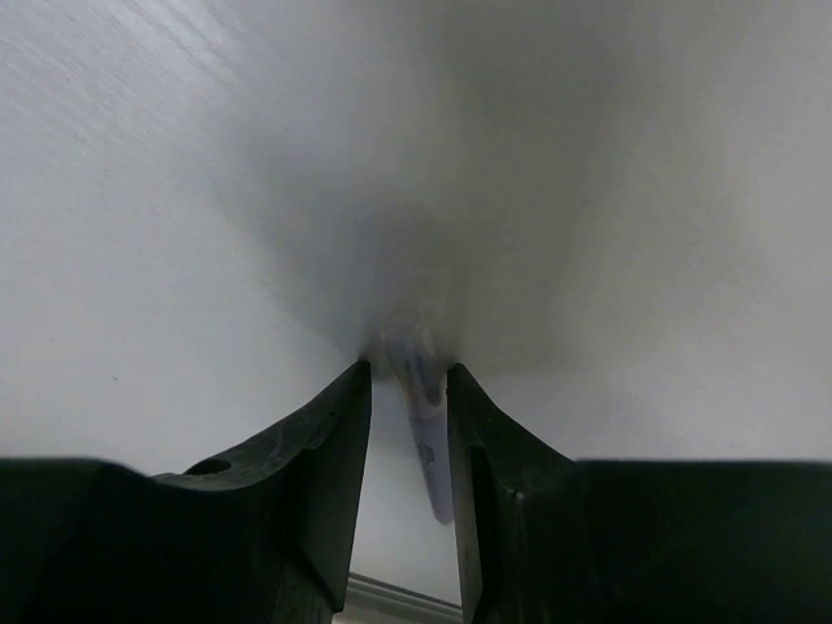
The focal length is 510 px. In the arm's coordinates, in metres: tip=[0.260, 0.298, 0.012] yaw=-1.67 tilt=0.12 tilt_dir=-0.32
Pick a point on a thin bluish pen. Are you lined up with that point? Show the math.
Thin bluish pen: at (427, 423)
Where the gripper would land: (407, 373)
Error right in the picture ≈ 0.006 m
Error up in the picture ≈ -0.023 m
Picture right, in the arm's axes = (cos(yaw), sin(yaw)) = (cos(-1.67), sin(-1.67)) = (-0.099, -0.995)
Picture up, in the arm's axes = (-sin(yaw), cos(yaw)) = (0.995, -0.099)
Move = error right · picture right + error up · picture up = 0.006 · (-0.099, -0.995) + (-0.023) · (0.995, -0.099) = (-0.023, -0.004) m
New position = tip + move = (0.260, 0.298) + (-0.023, -0.004) = (0.237, 0.294) m
Distance to move = √((-0.023)² + (-0.004)²) = 0.023 m
Lined up (within 0.02 m)? 0.023 ≥ 0.02, so no
